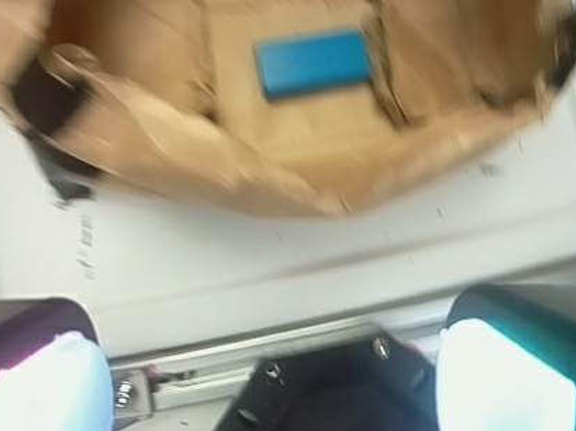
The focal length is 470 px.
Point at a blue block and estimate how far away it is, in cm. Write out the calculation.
Position in the image: (302, 65)
Edges: (260, 72), (367, 54)
Size in the image = sqrt((367 - 260)^2 + (72 - 54)^2) = 109 px
Physical size: about 6.3 cm
Depth = focal length * physical size / size in the image = 470 * 6.3 / 109 = 27.2 cm
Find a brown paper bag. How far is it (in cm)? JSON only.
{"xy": [117, 62], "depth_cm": 27.4}
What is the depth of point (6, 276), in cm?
26.5
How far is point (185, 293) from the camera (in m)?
0.26
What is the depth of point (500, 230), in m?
0.27
